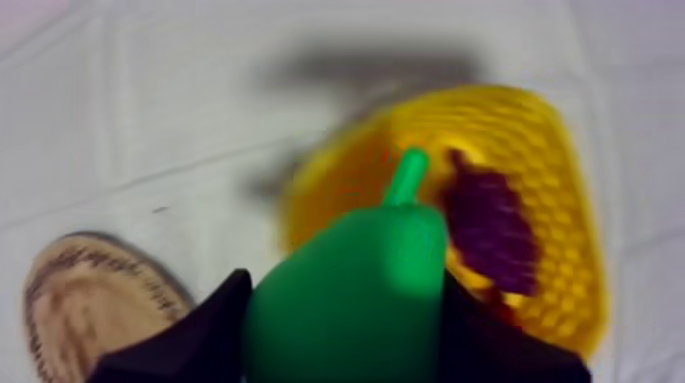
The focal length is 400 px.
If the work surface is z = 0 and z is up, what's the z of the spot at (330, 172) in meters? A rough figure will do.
about 0.10 metres
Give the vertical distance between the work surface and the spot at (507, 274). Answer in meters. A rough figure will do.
about 0.04 metres
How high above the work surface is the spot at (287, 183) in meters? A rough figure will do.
about 0.00 metres
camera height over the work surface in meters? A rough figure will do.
about 0.32 metres
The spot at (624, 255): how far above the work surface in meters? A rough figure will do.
about 0.00 metres
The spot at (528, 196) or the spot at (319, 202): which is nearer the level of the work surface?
the spot at (528, 196)
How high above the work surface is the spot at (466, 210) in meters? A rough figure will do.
about 0.04 metres
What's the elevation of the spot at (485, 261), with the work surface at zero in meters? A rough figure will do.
about 0.04 metres
